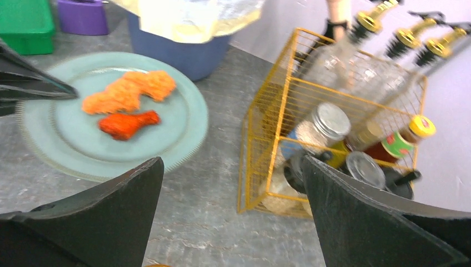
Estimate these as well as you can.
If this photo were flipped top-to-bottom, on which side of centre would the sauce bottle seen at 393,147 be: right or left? right
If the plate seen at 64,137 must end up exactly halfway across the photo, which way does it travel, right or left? right
